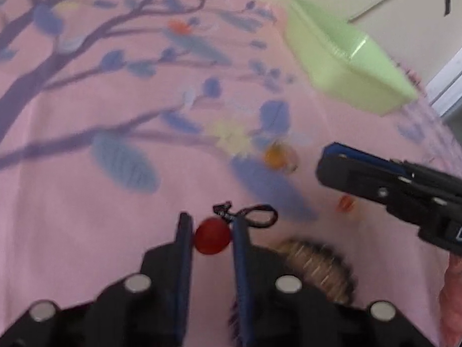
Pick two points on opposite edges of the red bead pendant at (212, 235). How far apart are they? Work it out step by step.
Physical size ≈ 1.6 cm
Opposite edges: (212, 216), (212, 255)
Size in pixels = 255 - 216 = 39 px
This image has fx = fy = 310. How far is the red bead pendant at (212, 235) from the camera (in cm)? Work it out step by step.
Distance = focal length · physical size / size in pixels = 310 · 1.6 / 39 = 12.7 cm
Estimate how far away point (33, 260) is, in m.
0.114
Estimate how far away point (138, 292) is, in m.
0.074
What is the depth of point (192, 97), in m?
0.223
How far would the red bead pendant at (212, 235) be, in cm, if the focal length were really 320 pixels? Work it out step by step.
Distance = focal length · physical size / size in pixels = 320 · 1.6 / 39 = 13.1 cm
